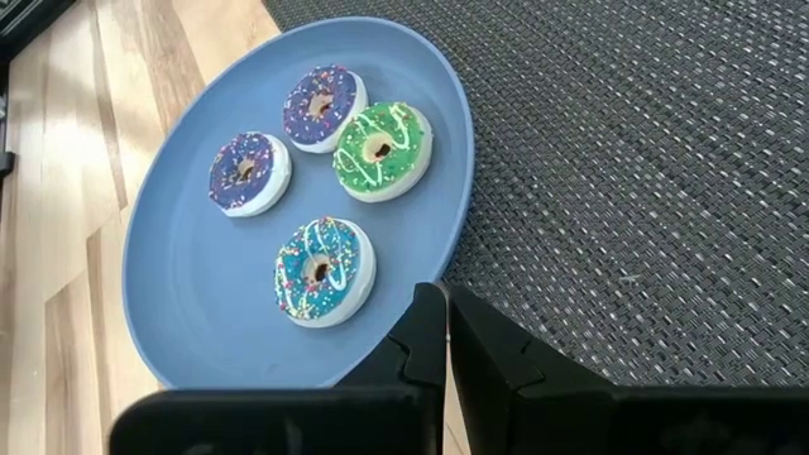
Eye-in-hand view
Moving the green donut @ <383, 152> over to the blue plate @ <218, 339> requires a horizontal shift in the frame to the left.
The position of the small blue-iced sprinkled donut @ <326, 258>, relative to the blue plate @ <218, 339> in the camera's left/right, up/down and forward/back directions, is 2 in to the right, 2 in up and 1 in back.
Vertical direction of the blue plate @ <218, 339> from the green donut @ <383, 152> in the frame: down
